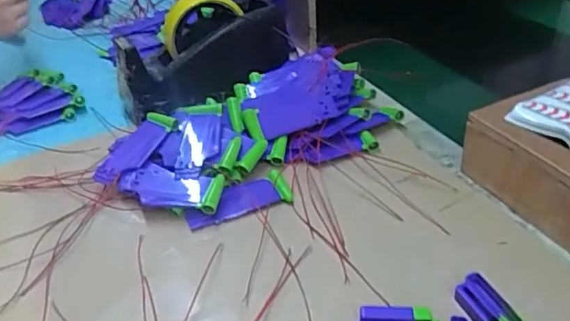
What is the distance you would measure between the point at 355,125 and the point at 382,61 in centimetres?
11.9

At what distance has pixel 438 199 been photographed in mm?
441

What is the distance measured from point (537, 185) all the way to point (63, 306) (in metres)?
0.35

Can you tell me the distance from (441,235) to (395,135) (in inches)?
5.38

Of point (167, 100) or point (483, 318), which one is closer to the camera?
point (483, 318)

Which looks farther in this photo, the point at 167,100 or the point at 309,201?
the point at 167,100

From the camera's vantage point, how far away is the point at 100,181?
0.48 meters

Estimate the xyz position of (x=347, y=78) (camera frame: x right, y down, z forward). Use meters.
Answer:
(0.065, -0.086, 0.559)

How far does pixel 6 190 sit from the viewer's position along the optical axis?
0.49 metres

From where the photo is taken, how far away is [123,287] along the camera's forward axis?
39.5 cm

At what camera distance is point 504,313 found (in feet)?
1.13

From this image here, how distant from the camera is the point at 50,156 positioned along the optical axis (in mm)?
535

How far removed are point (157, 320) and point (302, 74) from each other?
0.943 ft

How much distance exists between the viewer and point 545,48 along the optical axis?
2.524ft

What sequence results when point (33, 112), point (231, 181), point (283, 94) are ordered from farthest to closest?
point (33, 112) > point (283, 94) > point (231, 181)

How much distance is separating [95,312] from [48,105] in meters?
0.31

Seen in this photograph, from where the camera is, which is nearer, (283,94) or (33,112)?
(283,94)

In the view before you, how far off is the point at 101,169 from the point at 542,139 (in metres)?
0.36

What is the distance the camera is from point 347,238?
1.384 feet

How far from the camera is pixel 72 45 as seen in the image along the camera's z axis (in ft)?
2.49

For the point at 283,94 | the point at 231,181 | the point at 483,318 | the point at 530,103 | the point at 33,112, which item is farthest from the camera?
the point at 33,112

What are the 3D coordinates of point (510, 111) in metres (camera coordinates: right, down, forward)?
(0.179, -0.039, 0.432)

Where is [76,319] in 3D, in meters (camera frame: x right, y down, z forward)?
(-0.143, 0.109, 0.369)
